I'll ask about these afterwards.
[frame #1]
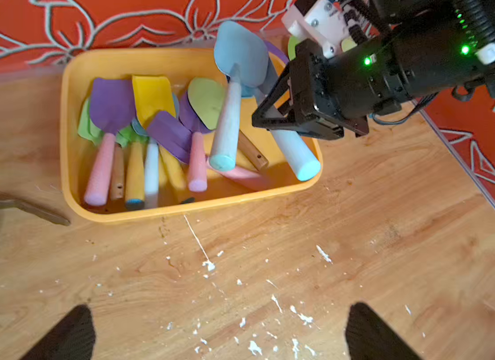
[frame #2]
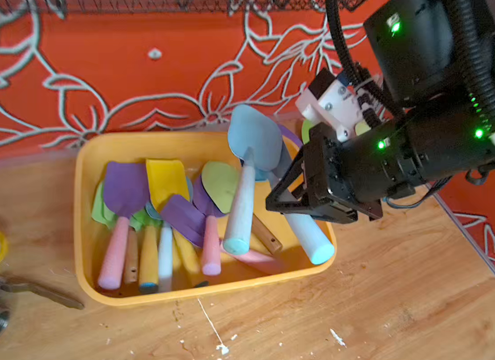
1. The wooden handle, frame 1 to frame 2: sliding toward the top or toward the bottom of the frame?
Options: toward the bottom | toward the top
toward the bottom
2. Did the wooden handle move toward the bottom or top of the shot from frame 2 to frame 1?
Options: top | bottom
top
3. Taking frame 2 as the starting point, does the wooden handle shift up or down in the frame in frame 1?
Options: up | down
up
